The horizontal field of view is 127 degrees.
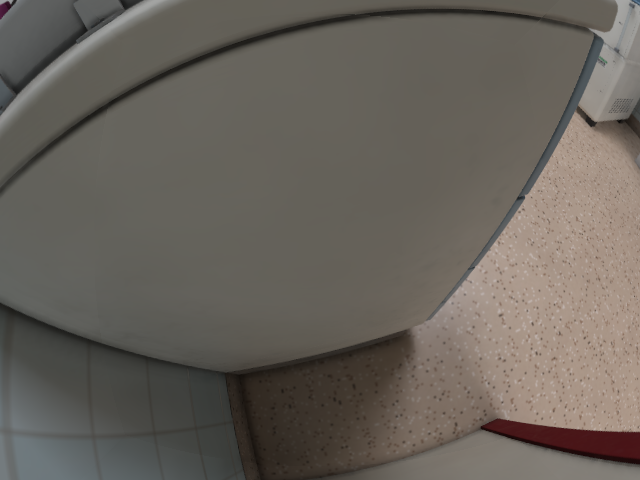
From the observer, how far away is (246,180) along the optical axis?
15.4cm

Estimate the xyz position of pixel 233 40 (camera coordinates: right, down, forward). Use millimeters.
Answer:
(-33, -76, 88)

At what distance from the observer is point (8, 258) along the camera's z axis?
0.138 metres

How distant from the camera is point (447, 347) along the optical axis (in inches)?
31.32

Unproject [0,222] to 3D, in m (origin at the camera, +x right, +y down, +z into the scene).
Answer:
(-0.219, -0.012, 0.109)

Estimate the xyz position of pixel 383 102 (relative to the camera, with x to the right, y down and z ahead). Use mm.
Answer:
(31, -67, 128)

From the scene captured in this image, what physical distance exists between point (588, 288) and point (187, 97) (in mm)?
1305

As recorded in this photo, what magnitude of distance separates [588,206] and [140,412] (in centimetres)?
171.3

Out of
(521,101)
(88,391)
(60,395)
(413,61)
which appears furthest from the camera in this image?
(88,391)

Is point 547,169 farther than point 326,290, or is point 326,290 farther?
point 547,169

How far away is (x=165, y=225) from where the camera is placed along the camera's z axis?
6.58 inches

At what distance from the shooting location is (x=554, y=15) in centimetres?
8.3

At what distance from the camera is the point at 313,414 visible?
76.2cm

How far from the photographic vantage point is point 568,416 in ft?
1.895

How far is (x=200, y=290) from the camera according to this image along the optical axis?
25.7 cm

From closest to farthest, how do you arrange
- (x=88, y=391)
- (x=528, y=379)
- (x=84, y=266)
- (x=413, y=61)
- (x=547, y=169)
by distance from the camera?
(x=413, y=61) → (x=84, y=266) → (x=88, y=391) → (x=528, y=379) → (x=547, y=169)

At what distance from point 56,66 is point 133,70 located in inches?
1.87

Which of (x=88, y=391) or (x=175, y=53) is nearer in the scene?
(x=175, y=53)

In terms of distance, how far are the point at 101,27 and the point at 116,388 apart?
491 mm

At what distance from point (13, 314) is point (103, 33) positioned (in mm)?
368

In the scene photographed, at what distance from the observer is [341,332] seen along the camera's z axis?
0.559m

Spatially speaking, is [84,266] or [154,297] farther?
[154,297]

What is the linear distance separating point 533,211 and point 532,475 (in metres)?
1.011
